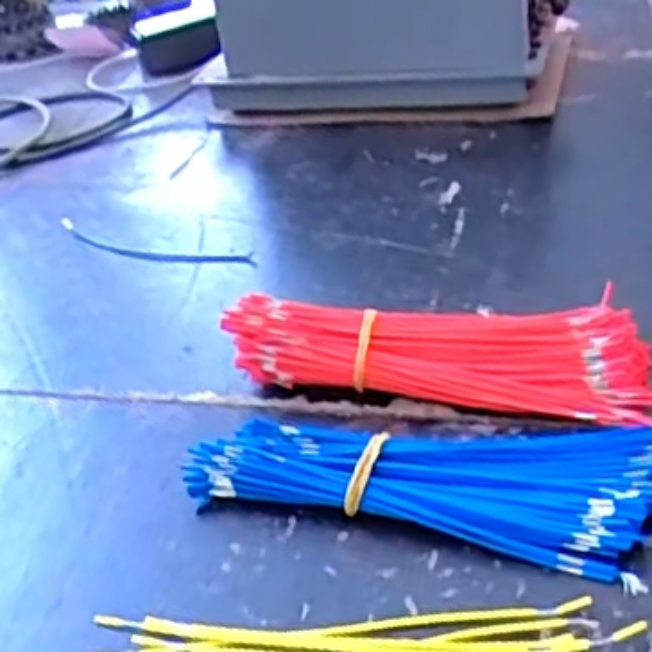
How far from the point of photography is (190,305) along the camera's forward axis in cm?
72.3

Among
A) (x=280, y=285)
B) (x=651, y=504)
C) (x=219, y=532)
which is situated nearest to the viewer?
(x=651, y=504)

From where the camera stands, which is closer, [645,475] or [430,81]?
[645,475]

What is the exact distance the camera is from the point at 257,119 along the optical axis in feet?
3.296

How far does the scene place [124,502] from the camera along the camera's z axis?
0.572 metres

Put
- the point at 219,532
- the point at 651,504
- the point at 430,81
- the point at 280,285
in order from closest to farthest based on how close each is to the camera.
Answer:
the point at 651,504 → the point at 219,532 → the point at 280,285 → the point at 430,81

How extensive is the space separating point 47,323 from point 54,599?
26.9 centimetres

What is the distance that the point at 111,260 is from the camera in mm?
814

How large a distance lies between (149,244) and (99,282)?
6.9 cm

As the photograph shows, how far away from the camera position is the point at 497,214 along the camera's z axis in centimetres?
78.7

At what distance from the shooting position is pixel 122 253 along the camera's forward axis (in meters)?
0.822

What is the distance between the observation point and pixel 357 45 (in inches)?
46.63

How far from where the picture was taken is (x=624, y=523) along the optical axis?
47.7 cm

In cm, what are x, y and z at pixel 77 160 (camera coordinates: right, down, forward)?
(-24.2, -16.2, 100.1)

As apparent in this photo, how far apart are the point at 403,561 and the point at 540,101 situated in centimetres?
56.7

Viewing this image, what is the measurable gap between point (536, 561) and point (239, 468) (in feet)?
0.538

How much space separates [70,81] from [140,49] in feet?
0.292

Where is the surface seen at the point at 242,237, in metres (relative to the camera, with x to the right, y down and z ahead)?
(-0.066, -0.071, 0.816)

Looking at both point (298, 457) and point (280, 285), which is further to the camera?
point (280, 285)

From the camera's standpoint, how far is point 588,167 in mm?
868

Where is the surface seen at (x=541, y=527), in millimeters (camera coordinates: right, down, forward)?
(104, 97, 491)

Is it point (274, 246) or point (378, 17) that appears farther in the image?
point (378, 17)

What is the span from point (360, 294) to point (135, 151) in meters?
0.399
